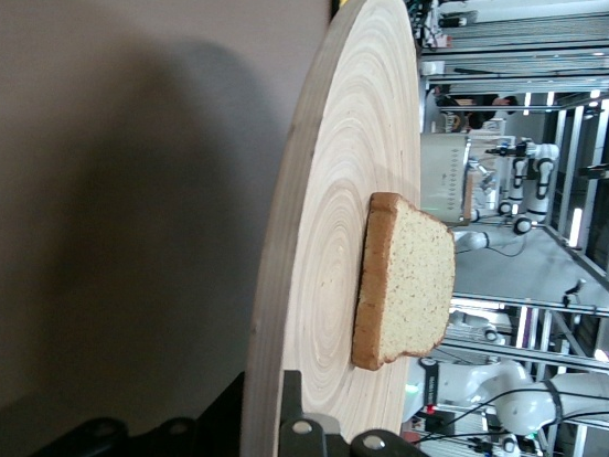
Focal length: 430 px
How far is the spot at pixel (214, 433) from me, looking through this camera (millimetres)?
116 mm
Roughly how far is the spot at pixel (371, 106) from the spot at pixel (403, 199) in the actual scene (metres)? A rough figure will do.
0.07 m
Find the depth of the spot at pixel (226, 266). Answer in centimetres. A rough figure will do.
26 cm
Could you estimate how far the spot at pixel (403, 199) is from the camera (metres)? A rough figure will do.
0.27 m
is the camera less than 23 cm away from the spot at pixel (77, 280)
yes
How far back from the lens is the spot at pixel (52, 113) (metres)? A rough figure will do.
0.14 m
